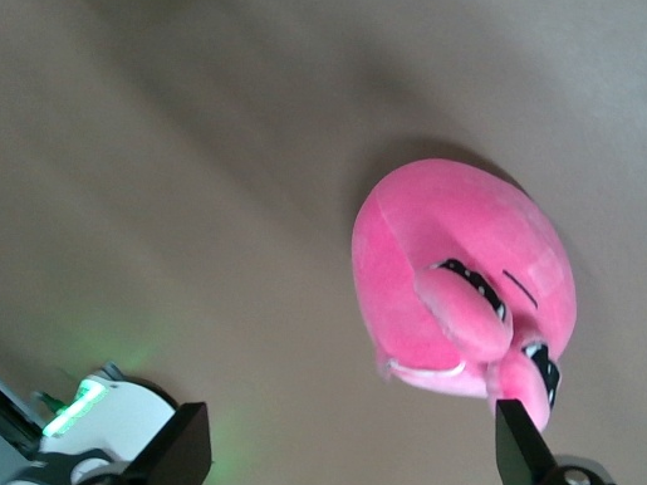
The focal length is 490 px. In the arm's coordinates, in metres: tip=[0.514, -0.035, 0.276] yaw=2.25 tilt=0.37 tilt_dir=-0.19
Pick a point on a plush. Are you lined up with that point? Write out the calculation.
Plush: pixel (464, 280)
Going straight down, the gripper lands at: (419, 275)
Error right in the picture ~ 0.024 m
Error up in the picture ~ 0.000 m
Picture right, in the arm's axes = (cos(yaw), sin(yaw)) = (cos(2.25), sin(2.25)) = (-0.628, 0.778)
Picture up, in the arm's axes = (-sin(yaw), cos(yaw)) = (-0.778, -0.628)
Move = error right * picture right + error up * picture up = 0.024 * (-0.628, 0.778) + 0.000 * (-0.778, -0.628) = (-0.015, 0.019) m
Target = tip + move = (0.514, -0.035) + (-0.015, 0.019) = (0.499, -0.016) m
Length of the move = sqrt((-0.015)**2 + 0.019**2) = 0.024 m
Lined up (within 0.02 m)? 0.024 >= 0.02, so no
